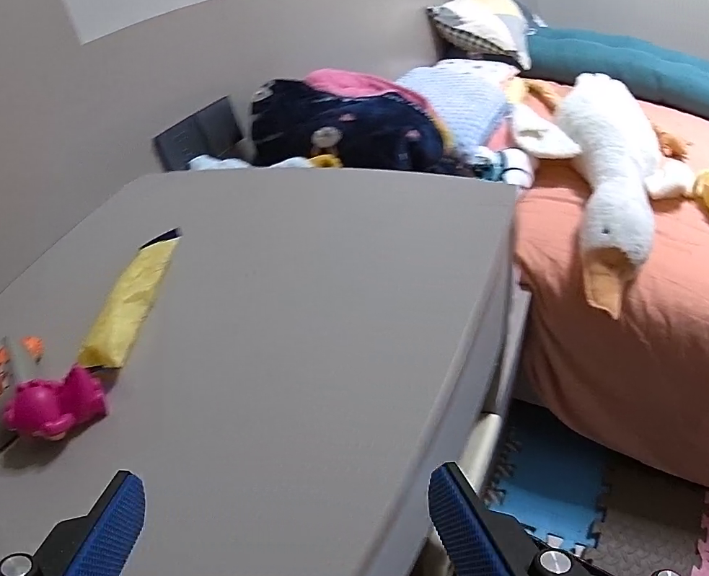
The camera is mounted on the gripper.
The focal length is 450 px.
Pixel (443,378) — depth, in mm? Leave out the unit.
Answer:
218
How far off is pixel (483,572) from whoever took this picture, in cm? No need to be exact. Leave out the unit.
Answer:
8
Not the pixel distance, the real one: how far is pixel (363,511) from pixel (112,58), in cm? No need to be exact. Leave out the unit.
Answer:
61
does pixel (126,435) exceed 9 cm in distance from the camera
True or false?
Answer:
True.
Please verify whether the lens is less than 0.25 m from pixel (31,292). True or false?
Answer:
False.
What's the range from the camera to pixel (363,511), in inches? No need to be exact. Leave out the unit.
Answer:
7
